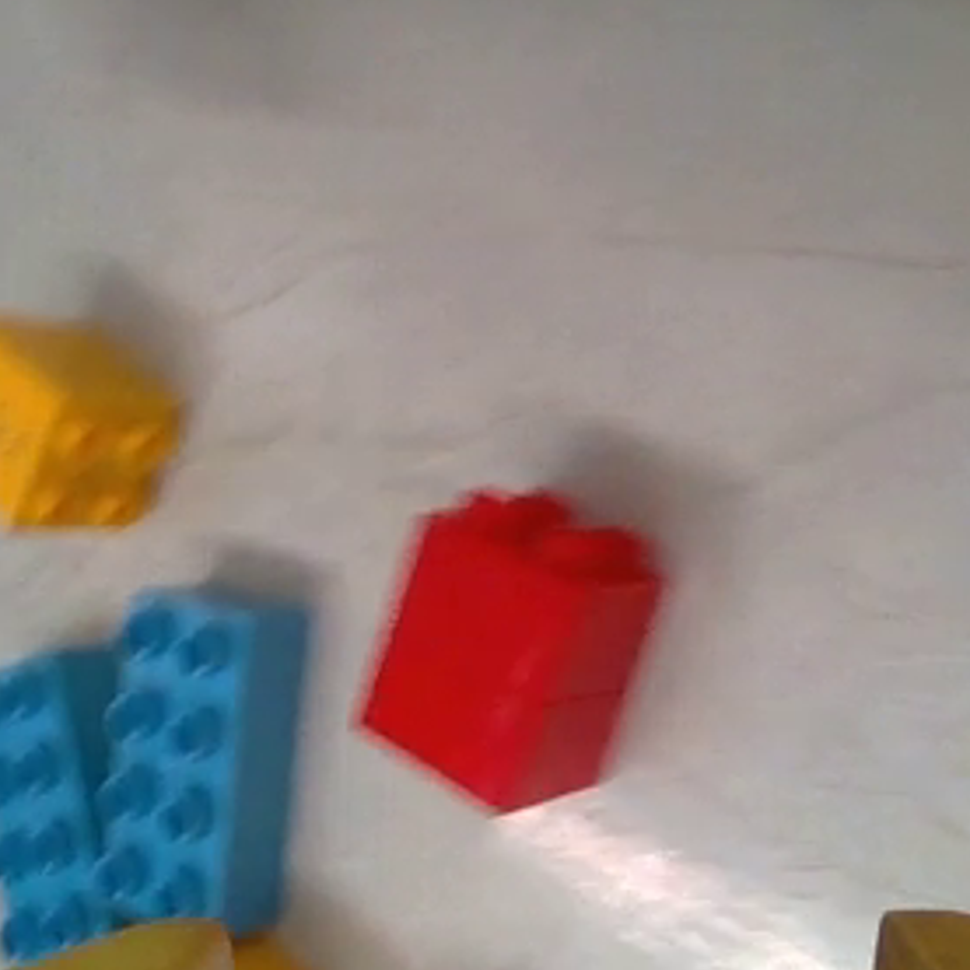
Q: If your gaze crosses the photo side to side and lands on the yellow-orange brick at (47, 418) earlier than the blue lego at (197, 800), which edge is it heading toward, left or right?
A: right
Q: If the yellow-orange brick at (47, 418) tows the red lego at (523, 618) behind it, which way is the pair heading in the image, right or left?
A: left
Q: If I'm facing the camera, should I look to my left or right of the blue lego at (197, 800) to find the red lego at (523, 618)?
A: left
